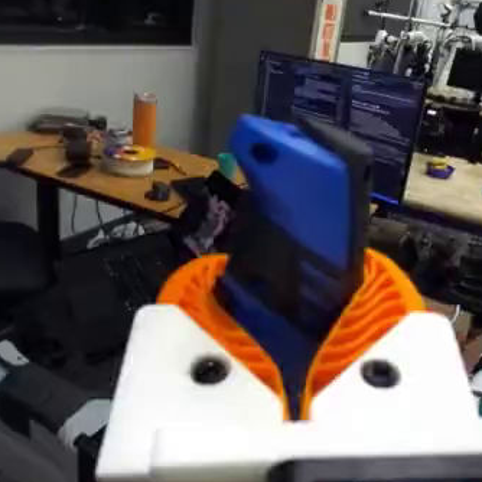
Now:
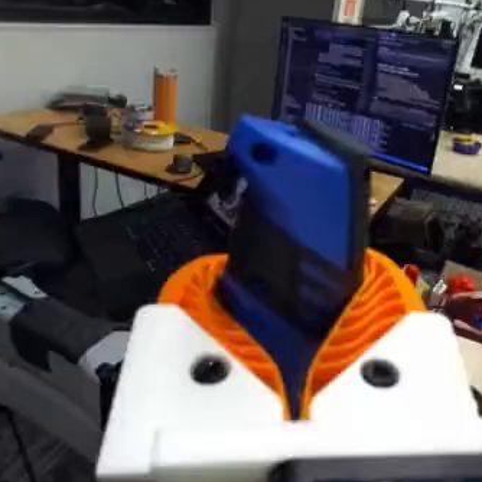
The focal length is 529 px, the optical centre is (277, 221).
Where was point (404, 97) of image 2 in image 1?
[376, 133]
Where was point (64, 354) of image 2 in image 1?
[44, 423]
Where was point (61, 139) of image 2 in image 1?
[40, 163]
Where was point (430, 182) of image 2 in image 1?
[403, 207]
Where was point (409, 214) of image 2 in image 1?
[385, 234]
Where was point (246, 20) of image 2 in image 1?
[226, 41]
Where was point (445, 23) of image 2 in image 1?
[421, 45]
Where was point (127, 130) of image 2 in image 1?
[107, 156]
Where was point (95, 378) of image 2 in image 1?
[74, 449]
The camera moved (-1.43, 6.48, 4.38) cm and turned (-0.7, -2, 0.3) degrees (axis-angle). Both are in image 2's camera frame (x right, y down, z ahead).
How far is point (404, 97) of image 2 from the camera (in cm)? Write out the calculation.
Match in image 1: (376, 133)
Lens distortion: small
With the camera's turn undone = (376, 133) rotated by (0.7, 2, -0.3) degrees = (395, 125)
Disparity in y = 125 - 97 = 28 px
Pixels from centre = 125 - 221 = -96 px
Depth = (focal length × move down - pixels from centre × move ahead) / disparity = (529 × 6.48 - (-96) × 4.38) / 28 = (3427.92 - (-420.48)) / 28 = 3848.4 / 28 = 137.4 cm
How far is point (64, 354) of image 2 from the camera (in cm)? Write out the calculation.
Match in image 1: (44, 423)
Lens distortion: small
With the camera's turn undone = (44, 423) rotated by (0.7, 2, -0.3) degrees = (68, 414)
Disparity in y = 414 - 354 = 60 px
Pixels from centre = 414 - 221 = 193 px
Depth = (focal length × move down - pixels from centre × move ahead) / disparity = (529 × 6.48 - 193 × 4.38) / 60 = (3427.92 - 845.34) / 60 = 2582.58 / 60 = 43.0 cm
